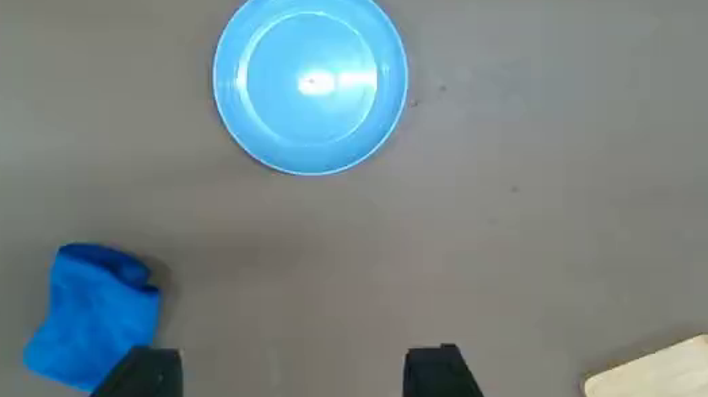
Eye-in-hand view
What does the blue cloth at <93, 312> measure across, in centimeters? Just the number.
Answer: 11.5
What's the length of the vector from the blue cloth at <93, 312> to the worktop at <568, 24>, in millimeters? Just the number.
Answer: 586
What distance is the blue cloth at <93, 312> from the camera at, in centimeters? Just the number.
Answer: 54.8
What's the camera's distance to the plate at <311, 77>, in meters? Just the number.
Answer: 0.549
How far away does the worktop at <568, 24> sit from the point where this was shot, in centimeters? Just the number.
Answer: 55.0
